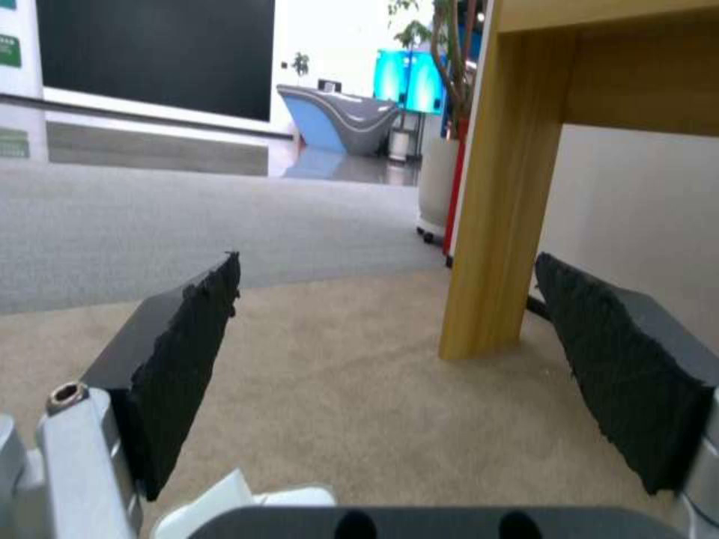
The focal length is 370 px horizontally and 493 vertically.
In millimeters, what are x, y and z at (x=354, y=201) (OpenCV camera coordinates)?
(-61, -416, 3039)

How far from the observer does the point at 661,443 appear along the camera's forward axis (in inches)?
3.11

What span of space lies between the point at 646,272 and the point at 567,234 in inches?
10.50

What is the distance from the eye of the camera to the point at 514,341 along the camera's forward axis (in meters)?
1.245

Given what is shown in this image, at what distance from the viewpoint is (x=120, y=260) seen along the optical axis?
1330 mm

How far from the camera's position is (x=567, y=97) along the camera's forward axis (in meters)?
1.082

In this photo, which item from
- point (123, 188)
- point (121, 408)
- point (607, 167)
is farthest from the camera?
point (123, 188)

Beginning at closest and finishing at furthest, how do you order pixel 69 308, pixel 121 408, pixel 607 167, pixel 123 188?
pixel 121 408, pixel 69 308, pixel 607 167, pixel 123 188

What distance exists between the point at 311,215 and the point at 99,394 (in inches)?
92.60

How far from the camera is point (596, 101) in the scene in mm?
1042

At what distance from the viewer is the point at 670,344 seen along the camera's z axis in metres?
0.080

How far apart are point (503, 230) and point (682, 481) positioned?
1057 mm

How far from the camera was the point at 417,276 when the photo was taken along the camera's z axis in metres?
1.671

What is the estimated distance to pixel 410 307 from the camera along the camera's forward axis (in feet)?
4.462

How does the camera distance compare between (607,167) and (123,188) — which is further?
(123,188)

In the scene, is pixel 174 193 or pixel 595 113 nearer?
pixel 595 113

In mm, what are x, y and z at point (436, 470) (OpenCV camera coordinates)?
(146, 298, 717)

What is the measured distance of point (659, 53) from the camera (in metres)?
0.920

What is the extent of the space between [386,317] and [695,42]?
966mm

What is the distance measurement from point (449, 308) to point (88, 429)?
3.363 ft

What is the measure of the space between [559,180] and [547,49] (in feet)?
1.654

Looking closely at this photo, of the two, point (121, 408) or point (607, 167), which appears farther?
point (607, 167)

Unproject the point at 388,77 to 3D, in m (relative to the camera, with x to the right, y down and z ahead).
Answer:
(0.506, -2.759, 7.026)
